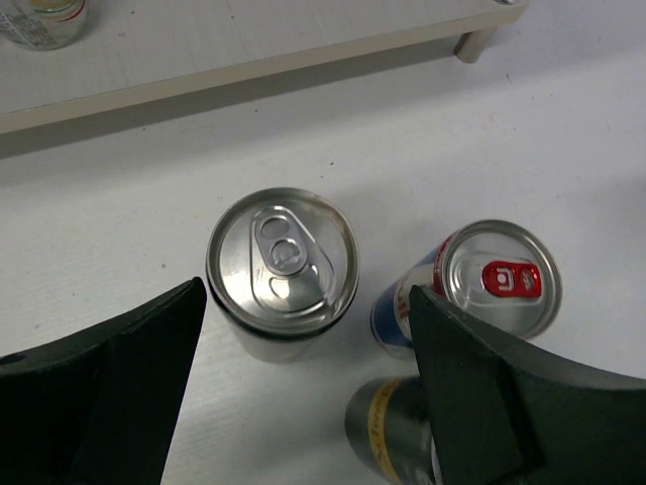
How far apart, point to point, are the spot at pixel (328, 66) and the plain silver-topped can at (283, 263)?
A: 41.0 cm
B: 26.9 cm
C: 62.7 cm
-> B
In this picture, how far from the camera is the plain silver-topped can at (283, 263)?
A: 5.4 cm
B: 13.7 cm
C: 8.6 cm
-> B
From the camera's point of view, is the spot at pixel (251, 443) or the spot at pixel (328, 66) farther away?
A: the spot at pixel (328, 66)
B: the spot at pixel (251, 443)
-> A
